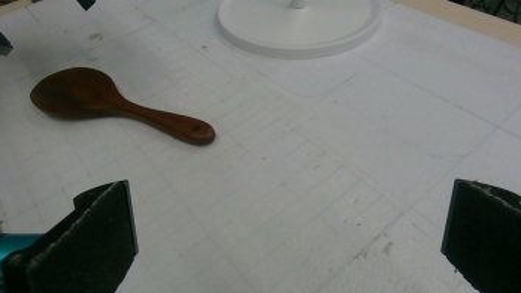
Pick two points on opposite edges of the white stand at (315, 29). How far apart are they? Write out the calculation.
Physical size ≈ 18.1 cm
Edge pixels: (221, 29), (375, 29)
Size in pixels = 375 − 221 = 154 px
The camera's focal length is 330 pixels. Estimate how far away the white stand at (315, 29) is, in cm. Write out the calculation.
Depth = focal length × physical size ÷ size in pixels = 330 × 18.1 ÷ 154 = 38.8 cm
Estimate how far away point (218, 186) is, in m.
0.262
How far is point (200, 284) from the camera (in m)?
0.213
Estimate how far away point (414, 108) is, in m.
0.299
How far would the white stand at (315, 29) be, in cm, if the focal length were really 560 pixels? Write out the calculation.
Depth = focal length × physical size ÷ size in pixels = 560 × 18.1 ÷ 154 = 65.8 cm
